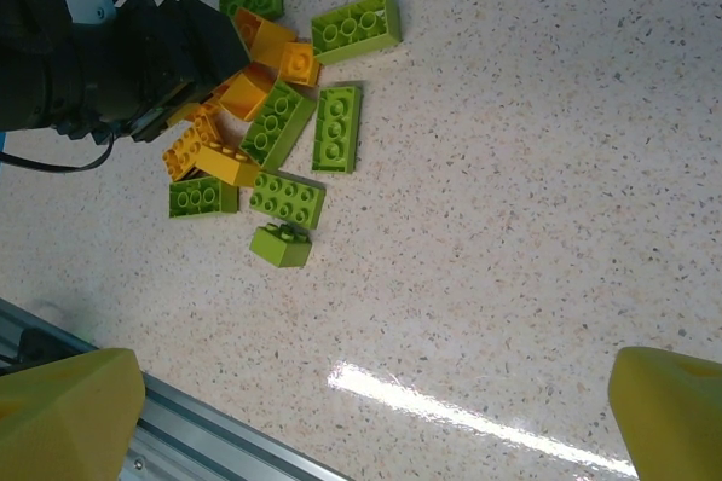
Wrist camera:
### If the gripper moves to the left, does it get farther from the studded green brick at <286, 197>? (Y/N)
N

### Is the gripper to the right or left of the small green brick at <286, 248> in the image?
right

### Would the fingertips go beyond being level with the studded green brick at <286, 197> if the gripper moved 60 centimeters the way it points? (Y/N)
Y

